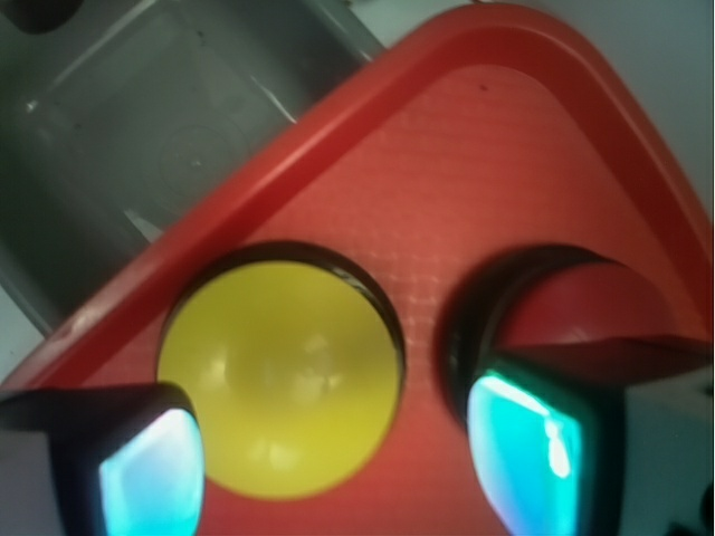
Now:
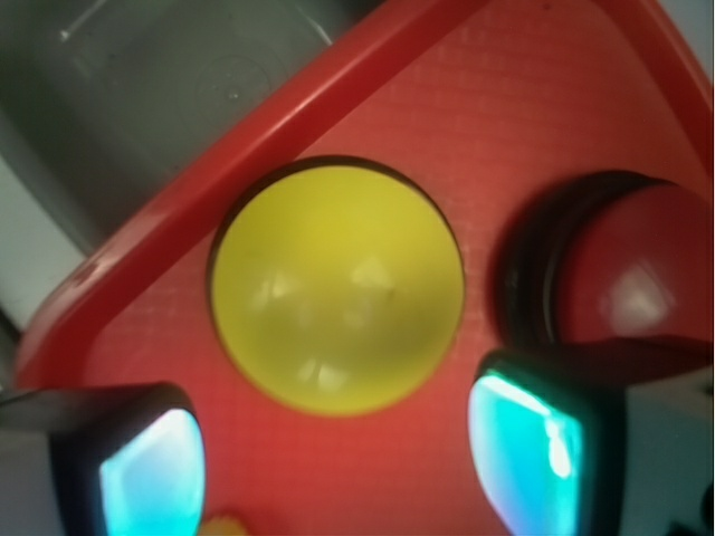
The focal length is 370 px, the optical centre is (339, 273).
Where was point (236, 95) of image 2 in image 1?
[198, 163]
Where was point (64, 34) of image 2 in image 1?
[30, 105]
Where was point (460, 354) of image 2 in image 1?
[410, 423]
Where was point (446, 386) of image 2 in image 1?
[397, 455]
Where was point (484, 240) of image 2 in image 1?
[429, 313]
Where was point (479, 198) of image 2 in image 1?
[423, 273]
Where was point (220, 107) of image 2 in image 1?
[183, 175]
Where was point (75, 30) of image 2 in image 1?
[42, 101]
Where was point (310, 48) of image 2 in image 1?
[268, 118]
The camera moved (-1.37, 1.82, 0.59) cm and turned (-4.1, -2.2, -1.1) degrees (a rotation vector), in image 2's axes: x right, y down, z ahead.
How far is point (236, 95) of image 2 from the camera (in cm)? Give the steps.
Match in image 1: (198, 163)
Lens distortion: small
Corrected for the turn = (198, 163) rotated by (4.1, 2.2, 1.1) degrees = (213, 133)
Shift in y = 133 - 95 = 38 px
Pixels from centre = 133 - 273 = -140 px
Depth = (focal length × move down - pixels from centre × move ahead) / shift = (370 × 1.82 - (-140) × 0.59) / 38 = (673.4 - (-82.6)) / 38 = 756 / 38 = 19.9 cm
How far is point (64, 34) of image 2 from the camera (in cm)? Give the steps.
Match in image 1: (30, 105)
Lens distortion: too large to triangulate
Estimated depth ≈ 17.7 cm
